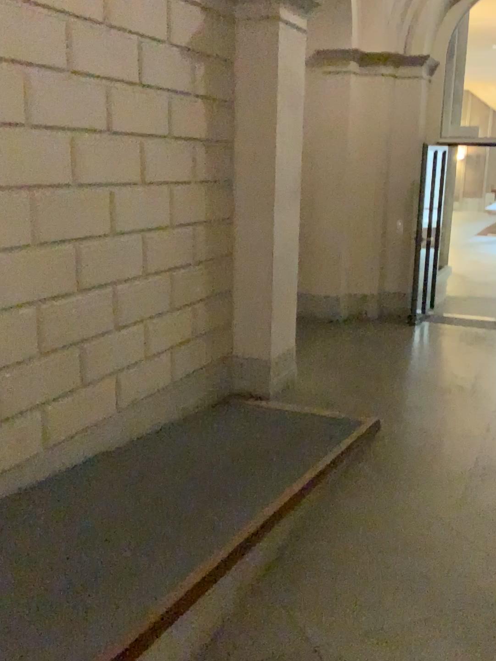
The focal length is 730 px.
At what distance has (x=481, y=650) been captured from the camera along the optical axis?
290 cm

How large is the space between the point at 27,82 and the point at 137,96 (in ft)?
3.25

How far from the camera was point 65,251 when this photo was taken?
3.89 m

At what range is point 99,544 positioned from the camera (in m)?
3.18

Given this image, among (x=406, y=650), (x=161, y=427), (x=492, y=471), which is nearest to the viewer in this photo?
(x=406, y=650)

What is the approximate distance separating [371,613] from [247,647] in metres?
0.58

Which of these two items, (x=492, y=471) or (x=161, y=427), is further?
(x=161, y=427)

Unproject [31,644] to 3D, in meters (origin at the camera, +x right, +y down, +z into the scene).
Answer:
(-0.71, 1.03, 2.43)

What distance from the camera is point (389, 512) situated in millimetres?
4029

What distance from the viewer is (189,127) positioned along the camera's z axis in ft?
16.5

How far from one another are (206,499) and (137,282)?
59.2 inches

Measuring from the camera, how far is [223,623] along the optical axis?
3035 mm

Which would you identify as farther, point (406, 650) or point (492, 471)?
point (492, 471)

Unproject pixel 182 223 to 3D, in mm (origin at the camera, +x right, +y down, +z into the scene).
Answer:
(-444, -724, 5013)

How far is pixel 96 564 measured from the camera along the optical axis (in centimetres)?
298

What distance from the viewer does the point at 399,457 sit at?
187 inches

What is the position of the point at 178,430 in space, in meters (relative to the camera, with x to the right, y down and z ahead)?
(-0.45, 0.66, 4.84)

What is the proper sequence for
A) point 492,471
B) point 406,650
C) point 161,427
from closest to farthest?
1. point 406,650
2. point 492,471
3. point 161,427

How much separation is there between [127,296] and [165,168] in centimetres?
89

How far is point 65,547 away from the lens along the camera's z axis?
3.13 m

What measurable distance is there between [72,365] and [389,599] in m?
2.05

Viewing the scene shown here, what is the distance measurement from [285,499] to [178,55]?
293 centimetres
